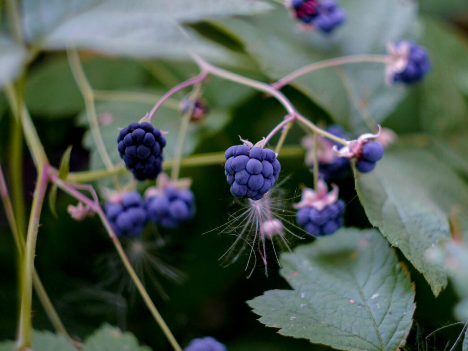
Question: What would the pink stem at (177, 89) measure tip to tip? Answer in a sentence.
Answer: It's about 1.9 cm long.

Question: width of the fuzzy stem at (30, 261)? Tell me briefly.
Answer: 0.2 cm wide.

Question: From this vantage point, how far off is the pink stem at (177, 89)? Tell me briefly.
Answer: Depth: 14.7 cm.

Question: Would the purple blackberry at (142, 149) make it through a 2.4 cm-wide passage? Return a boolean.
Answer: true

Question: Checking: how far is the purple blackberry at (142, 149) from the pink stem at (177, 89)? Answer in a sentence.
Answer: I'd say 2.6 cm.

